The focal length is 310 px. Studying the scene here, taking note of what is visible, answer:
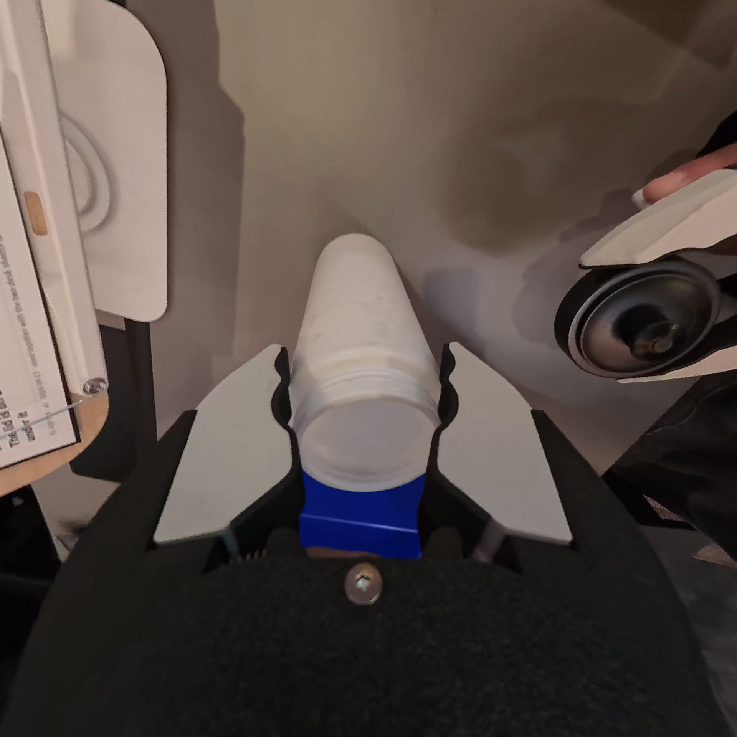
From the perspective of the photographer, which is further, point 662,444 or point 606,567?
point 662,444

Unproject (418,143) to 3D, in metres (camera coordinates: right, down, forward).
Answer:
(0.038, -0.172, 0.236)

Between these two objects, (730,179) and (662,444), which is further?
(662,444)

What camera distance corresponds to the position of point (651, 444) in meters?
0.425

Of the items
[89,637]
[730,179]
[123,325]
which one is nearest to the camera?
[89,637]

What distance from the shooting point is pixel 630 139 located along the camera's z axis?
23.2cm

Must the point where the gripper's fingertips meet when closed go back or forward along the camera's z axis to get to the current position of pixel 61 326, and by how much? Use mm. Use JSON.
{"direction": "forward", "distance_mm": 28}

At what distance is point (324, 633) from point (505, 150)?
0.992ft

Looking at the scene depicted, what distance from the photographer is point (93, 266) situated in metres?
0.284

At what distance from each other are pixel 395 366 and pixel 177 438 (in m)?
0.071

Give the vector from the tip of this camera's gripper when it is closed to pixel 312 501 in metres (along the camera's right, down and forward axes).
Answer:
(-0.057, 0.147, 0.175)

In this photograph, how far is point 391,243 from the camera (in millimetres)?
273

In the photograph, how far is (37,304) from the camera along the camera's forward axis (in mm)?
163

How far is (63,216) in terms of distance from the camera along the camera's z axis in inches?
5.71

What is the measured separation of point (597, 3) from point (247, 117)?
0.242m

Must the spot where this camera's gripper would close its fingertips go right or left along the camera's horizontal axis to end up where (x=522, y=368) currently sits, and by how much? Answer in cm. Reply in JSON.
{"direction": "right", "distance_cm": 16.8}

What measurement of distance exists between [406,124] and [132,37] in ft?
0.628

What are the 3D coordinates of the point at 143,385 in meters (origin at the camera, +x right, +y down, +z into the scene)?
(-0.259, 0.020, 0.356)

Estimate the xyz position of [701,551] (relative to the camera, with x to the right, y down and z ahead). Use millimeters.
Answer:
(530, 291, 493)

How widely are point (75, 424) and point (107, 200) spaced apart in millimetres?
182

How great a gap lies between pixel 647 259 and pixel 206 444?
0.188 metres

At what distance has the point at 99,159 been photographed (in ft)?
0.784

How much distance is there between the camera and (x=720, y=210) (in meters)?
0.123

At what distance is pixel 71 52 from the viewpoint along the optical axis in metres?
0.211

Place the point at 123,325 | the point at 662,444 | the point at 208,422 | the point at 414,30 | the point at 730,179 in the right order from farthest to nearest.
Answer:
the point at 662,444 > the point at 123,325 > the point at 414,30 > the point at 730,179 > the point at 208,422

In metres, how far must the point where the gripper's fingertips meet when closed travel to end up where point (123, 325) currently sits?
0.308

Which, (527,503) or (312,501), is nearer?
(527,503)
